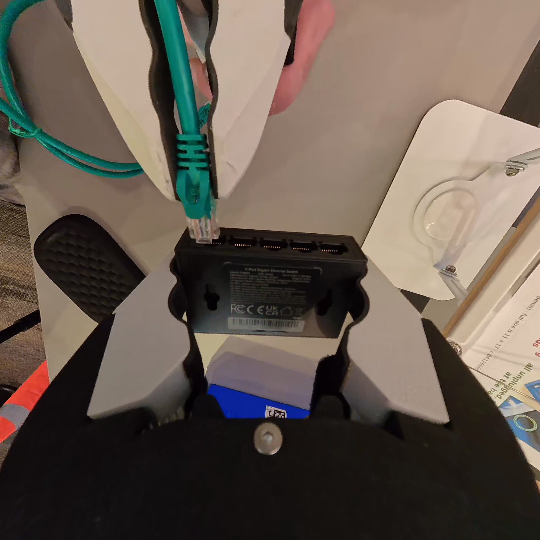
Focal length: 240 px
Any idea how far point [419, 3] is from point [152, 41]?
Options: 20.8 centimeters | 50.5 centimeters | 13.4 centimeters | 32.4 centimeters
32.4 centimeters
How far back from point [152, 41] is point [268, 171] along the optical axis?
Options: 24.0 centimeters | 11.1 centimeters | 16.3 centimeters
24.0 centimeters
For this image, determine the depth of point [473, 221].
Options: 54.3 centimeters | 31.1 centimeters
31.1 centimeters
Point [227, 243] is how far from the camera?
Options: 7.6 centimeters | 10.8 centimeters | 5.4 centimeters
10.8 centimeters
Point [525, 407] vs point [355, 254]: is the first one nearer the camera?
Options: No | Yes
No
